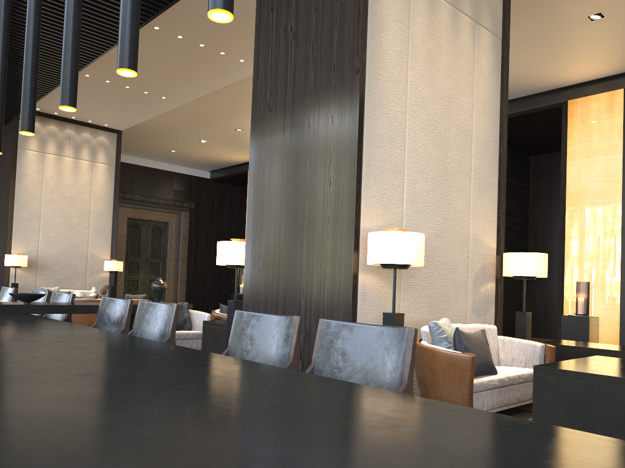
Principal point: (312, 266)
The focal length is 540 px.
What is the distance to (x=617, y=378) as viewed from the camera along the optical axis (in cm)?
295

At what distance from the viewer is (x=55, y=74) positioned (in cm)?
803

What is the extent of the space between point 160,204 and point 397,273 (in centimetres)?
1273

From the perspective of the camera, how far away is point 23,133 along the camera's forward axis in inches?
94.5

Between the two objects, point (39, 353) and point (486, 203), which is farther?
point (486, 203)

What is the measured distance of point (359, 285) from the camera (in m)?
3.79

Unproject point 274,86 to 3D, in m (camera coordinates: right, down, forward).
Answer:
(-0.31, -1.48, 4.46)

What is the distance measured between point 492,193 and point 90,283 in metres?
8.98

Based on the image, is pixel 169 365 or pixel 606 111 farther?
pixel 606 111

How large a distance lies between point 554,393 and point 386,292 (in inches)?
51.8

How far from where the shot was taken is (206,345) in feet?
19.6

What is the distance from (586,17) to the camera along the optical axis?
664 cm

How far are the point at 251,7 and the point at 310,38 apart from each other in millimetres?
2606

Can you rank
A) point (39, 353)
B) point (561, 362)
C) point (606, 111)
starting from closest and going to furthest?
point (39, 353) < point (561, 362) < point (606, 111)

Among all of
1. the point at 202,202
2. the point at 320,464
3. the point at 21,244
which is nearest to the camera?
the point at 320,464

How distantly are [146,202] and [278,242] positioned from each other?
12.0 metres

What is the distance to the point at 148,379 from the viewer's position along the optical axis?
1.35m

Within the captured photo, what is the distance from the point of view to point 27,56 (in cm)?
239

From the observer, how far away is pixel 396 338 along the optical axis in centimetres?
186

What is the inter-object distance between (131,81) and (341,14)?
5.97m

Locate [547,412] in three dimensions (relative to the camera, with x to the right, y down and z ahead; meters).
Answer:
(1.40, 0.88, 3.22)

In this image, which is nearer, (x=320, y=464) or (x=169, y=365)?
(x=320, y=464)

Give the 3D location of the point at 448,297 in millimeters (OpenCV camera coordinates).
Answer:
(1148, 262, 4549)
